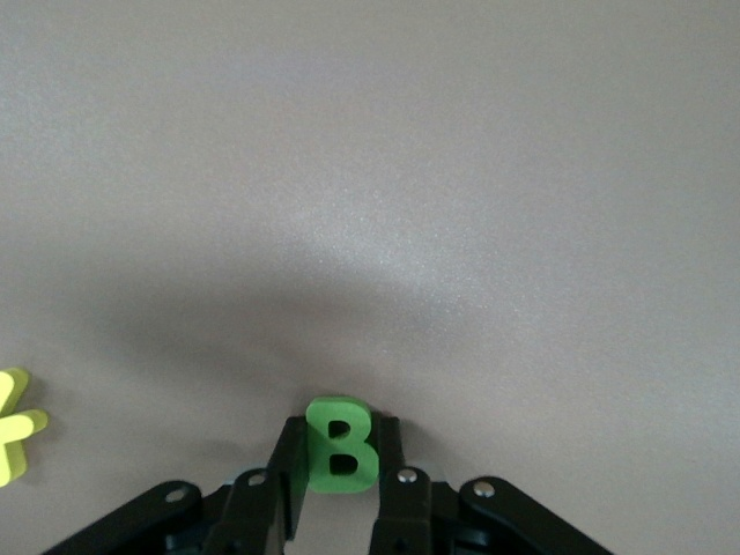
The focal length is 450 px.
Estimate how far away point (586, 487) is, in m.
0.164
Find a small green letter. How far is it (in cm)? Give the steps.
Location: (342, 463)
Endpoints: (340, 397), (344, 492)
Size in the image = √((344 − 340)² + (492 − 397)²) = 95 px
Actual size ≈ 3.1 cm
Depth = focal length × actual size / size in the image = 450 × 3.1 / 95 = 14.7 cm
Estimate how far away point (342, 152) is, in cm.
15.9
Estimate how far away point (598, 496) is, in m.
0.164
